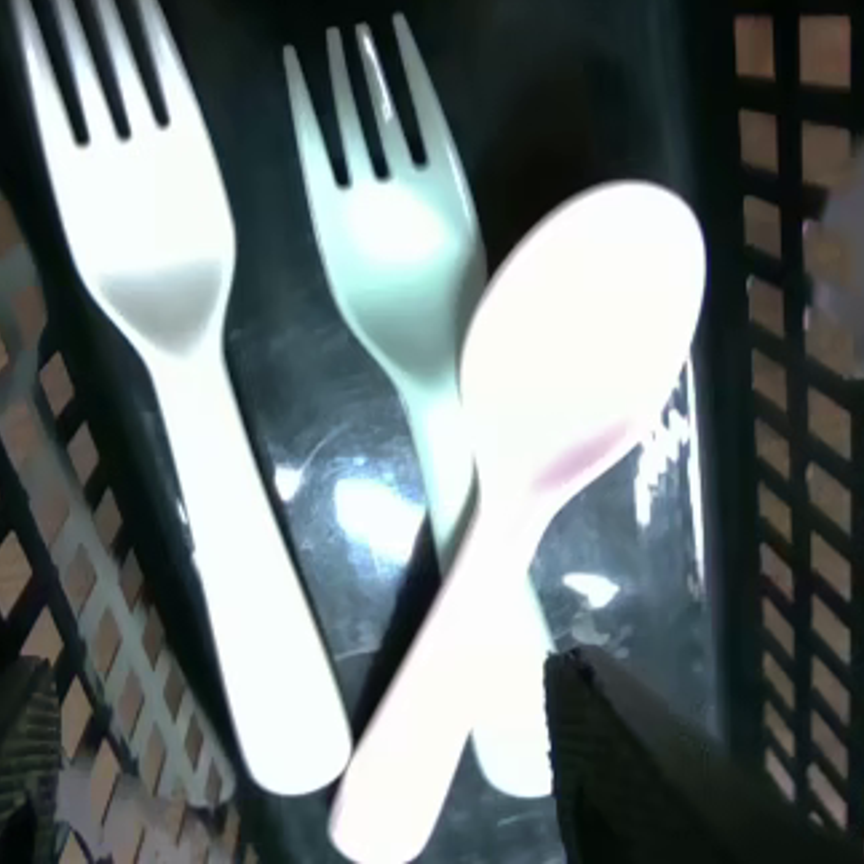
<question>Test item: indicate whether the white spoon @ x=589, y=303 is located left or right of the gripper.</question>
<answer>right</answer>
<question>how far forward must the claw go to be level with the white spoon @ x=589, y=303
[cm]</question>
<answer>5.3</answer>
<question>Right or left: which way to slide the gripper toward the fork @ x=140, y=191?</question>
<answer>left</answer>
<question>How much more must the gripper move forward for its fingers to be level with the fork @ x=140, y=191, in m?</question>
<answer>0.065</answer>
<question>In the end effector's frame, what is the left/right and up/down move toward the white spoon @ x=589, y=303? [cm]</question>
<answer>right: 3.9 / up: 2.5</answer>
